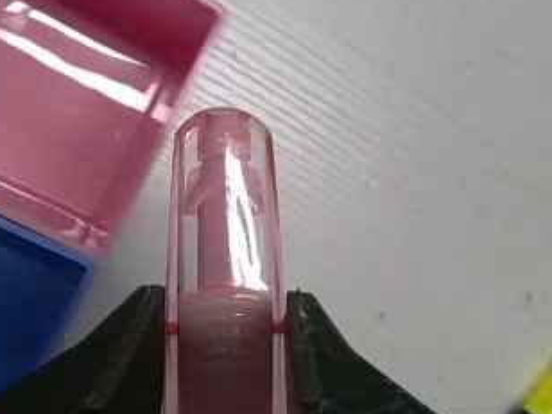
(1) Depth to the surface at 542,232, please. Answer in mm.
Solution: Depth: 305 millimetres.
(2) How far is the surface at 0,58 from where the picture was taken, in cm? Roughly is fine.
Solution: 24 centimetres, roughly.
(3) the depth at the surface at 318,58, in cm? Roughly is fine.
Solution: It's about 27 centimetres away.
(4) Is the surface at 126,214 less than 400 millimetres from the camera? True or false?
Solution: True.
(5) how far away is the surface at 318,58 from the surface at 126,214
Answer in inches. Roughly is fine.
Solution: Around 4 inches, point to point.
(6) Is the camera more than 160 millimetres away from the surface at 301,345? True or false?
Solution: False.
